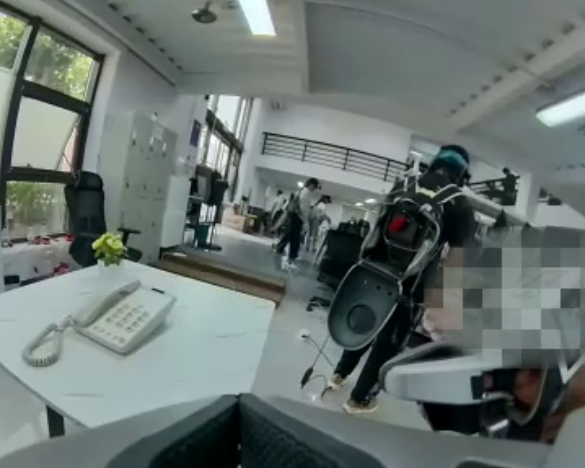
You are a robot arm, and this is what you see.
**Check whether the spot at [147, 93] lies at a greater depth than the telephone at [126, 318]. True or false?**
true

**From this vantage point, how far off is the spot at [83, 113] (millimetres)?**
2087 millimetres

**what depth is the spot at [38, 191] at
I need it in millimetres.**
1780 millimetres

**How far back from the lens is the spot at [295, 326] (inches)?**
95.5 inches

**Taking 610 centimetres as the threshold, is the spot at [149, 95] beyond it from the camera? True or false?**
false

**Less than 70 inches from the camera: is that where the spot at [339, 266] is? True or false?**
false

